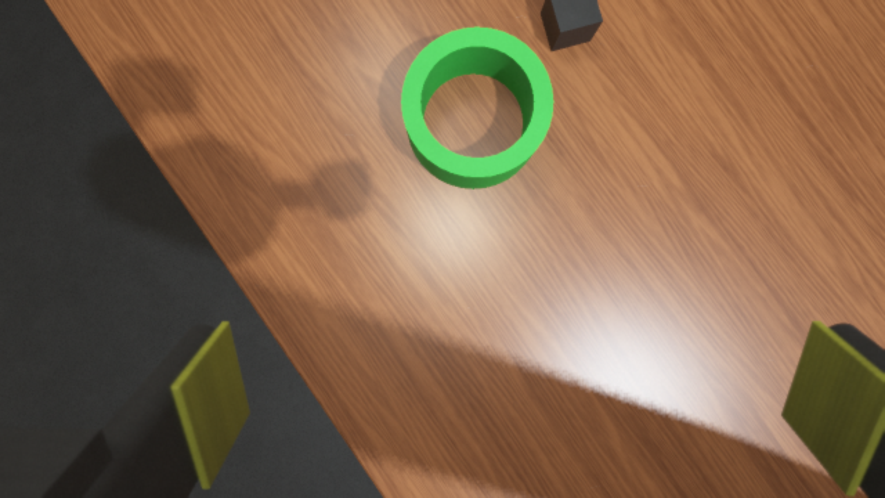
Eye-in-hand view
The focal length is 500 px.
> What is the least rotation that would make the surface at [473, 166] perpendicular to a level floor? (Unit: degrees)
90
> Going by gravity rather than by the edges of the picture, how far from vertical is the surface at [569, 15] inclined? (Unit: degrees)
90
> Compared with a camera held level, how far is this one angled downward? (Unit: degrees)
87
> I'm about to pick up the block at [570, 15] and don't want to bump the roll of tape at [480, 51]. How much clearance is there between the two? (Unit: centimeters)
3.1
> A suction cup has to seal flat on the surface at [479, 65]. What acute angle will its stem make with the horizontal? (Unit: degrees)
0
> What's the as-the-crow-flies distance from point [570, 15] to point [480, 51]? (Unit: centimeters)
7.1
